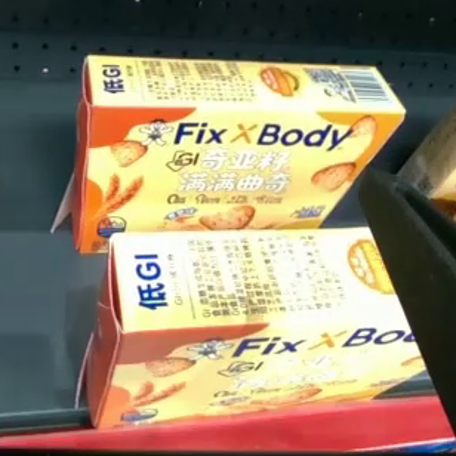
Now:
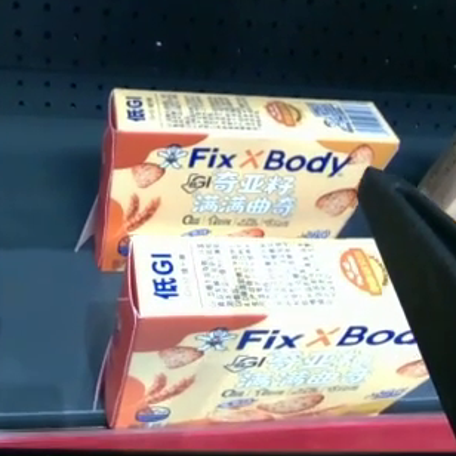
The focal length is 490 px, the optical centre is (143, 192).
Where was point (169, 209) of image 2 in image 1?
[153, 188]
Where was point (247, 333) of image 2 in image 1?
[245, 342]
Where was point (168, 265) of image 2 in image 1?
[154, 268]
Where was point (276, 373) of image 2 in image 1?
[273, 374]
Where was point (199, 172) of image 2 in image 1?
[185, 149]
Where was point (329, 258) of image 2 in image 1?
[335, 252]
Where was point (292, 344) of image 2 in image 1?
[293, 348]
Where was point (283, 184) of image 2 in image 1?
[278, 159]
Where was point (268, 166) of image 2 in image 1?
[262, 141]
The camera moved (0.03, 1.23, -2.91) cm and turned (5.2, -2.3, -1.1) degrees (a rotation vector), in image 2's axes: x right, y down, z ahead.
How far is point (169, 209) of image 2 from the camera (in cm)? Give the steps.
In image 1: (153, 188)
Lens distortion: small
Without the rotation = (153, 188) rotated by (-5.2, 2.3, 1.1) degrees = (172, 233)
Parallax in y = 233 − 209 = 24 px
Pixels from centre = 233 − 192 = 41 px
Depth = (focal length × move down − pixels from centre × move ahead) / parallax = (490 × 1.23 − 41 × (-2.91)) / 24 = (602.7 − (-119.31)) / 24 = 722.01 / 24 = 30.1 cm
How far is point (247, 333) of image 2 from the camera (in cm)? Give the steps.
In image 1: (245, 342)
Lens distortion: small
Without the rotation = (245, 342) rotated by (-5.2, 2.3, 1.1) degrees = (266, 396)
Parallax in y = 396 − 333 = 63 px
Pixels from centre = 396 − 192 = 204 px
Depth = (focal length × move down − pixels from centre × move ahead) / parallax = (490 × 1.23 − 204 × (-2.91)) / 63 = (602.7 − (-593.64)) / 63 = 1196.34 / 63 = 19.0 cm
